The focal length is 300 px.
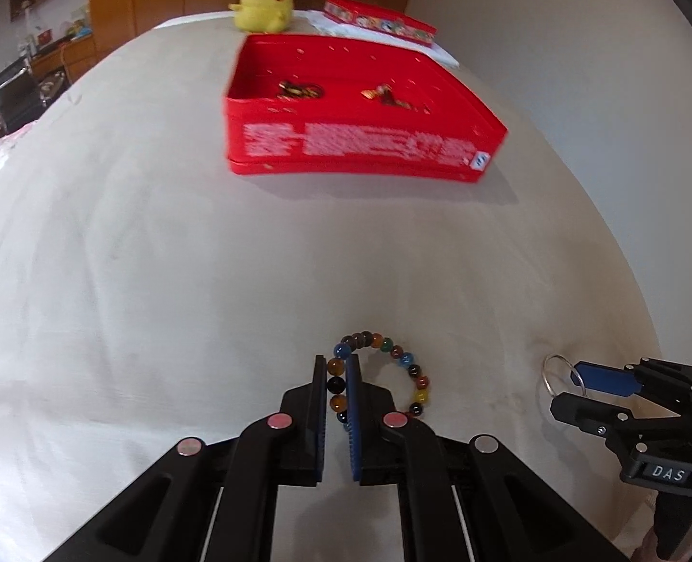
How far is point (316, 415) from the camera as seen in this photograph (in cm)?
8.2

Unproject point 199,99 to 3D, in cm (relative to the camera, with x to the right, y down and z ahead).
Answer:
(-17.1, -21.8, 27.0)

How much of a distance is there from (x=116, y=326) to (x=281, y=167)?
6.60 inches

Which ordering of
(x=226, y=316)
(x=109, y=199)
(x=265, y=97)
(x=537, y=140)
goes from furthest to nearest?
1. (x=537, y=140)
2. (x=265, y=97)
3. (x=109, y=199)
4. (x=226, y=316)

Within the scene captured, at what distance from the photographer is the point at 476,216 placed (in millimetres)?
248

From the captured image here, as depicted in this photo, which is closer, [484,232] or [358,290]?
[358,290]

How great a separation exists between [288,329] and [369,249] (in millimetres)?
80

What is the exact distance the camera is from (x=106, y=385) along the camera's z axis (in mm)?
119

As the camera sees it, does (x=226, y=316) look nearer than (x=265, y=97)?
Yes

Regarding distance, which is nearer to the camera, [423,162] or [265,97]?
[423,162]

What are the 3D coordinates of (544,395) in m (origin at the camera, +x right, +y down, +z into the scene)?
(0.148, 0.083, 0.171)

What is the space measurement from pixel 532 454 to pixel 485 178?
27.0 centimetres

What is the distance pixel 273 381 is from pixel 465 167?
9.76 inches

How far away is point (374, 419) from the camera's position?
8.2cm

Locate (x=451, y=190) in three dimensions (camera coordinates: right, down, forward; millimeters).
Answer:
(100, -85, 257)

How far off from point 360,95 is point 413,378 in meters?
0.344

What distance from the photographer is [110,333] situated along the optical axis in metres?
0.134

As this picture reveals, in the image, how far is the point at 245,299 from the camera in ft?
0.541

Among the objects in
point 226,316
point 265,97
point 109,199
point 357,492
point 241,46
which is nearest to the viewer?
point 357,492

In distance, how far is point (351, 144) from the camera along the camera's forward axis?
0.697ft

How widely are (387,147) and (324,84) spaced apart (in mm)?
198

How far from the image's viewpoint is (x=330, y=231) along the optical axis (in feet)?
0.665

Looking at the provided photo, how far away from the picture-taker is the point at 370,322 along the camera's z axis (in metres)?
0.175
